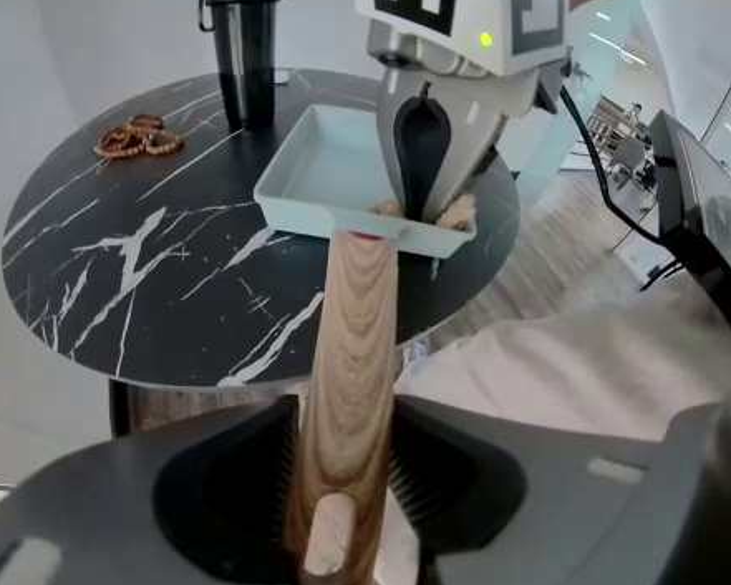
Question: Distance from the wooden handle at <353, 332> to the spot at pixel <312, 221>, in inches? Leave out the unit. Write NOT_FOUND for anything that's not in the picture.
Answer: 3.8

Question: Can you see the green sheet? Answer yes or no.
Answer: No.

